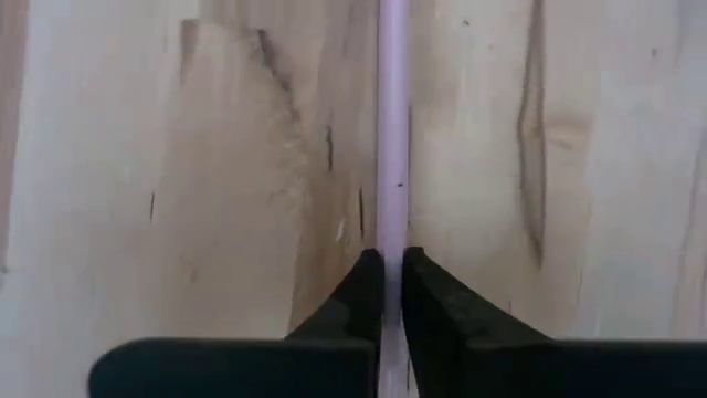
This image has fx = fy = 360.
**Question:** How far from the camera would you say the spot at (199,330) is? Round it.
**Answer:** Somewhere near 11 centimeters.

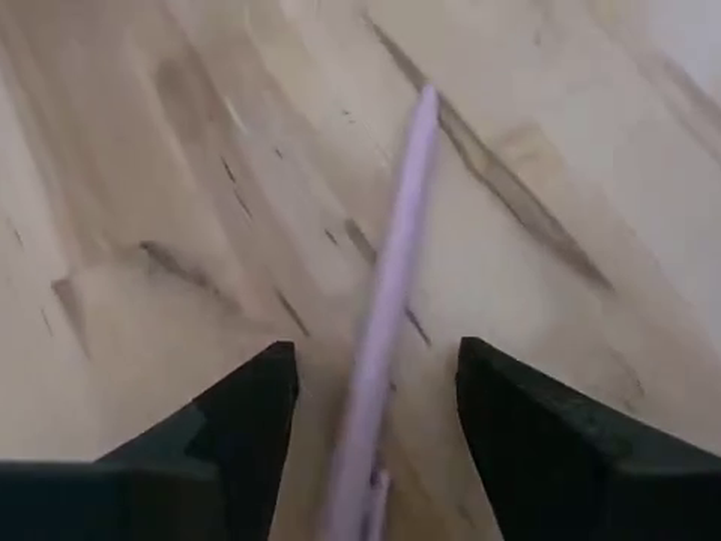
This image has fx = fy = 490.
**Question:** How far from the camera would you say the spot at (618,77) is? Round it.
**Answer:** Somewhere near 14 centimeters.

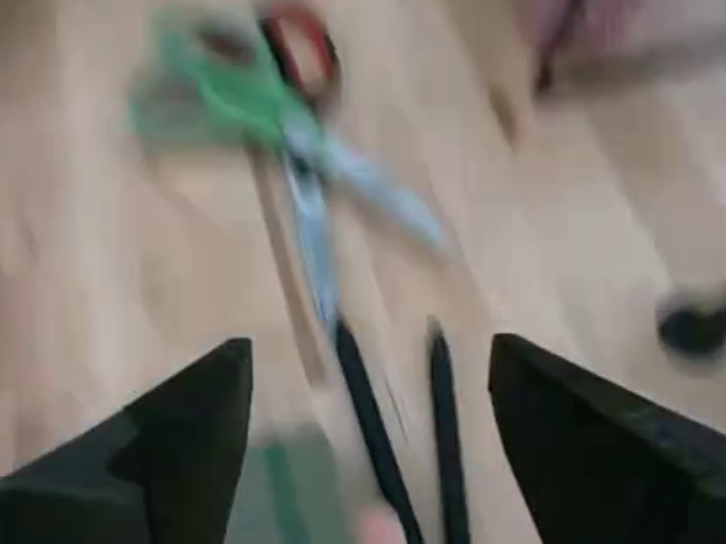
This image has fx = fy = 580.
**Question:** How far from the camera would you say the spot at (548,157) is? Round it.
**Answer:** Somewhere near 30 centimeters.

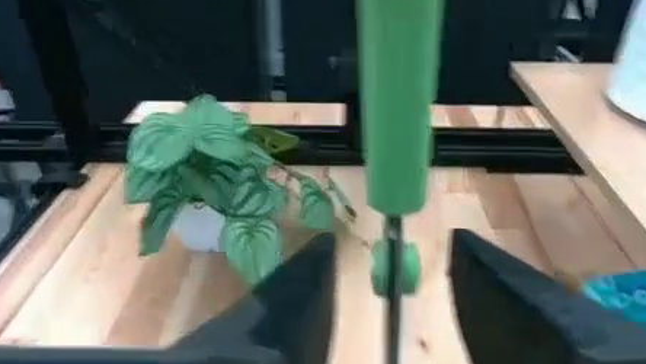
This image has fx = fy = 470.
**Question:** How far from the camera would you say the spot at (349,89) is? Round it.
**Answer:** Somewhere near 54 centimeters.

